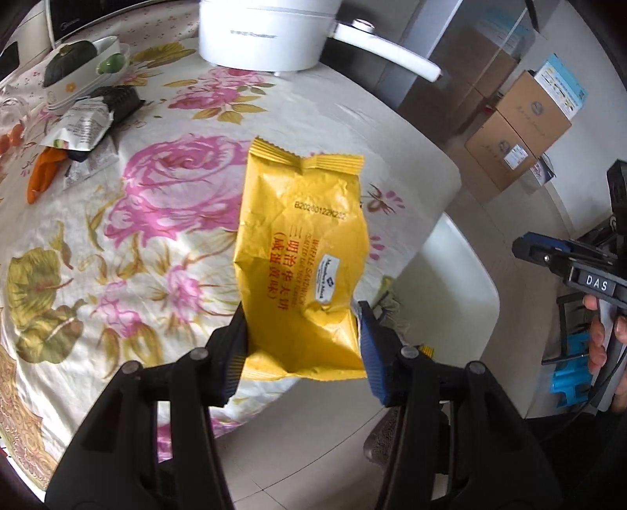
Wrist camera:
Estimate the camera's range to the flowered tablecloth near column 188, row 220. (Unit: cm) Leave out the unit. 17.9
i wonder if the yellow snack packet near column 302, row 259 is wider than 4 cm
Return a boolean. True
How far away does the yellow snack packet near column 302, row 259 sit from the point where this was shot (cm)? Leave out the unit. 10.0
